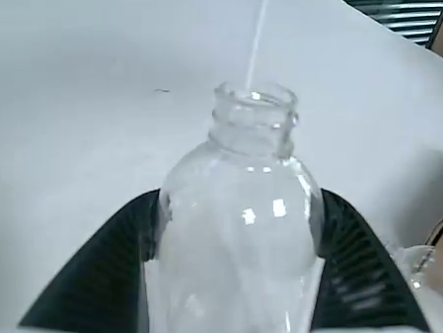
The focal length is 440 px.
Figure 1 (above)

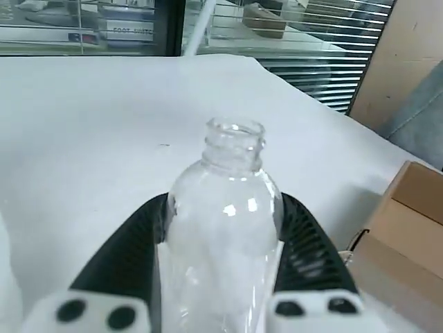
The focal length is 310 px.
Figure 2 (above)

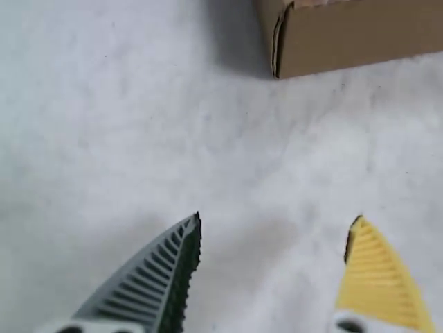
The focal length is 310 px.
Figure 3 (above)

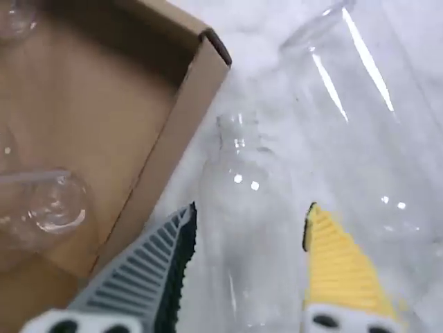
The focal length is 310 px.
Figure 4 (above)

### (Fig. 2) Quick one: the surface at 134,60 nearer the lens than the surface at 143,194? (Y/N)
N

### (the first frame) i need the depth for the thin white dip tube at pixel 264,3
511 mm

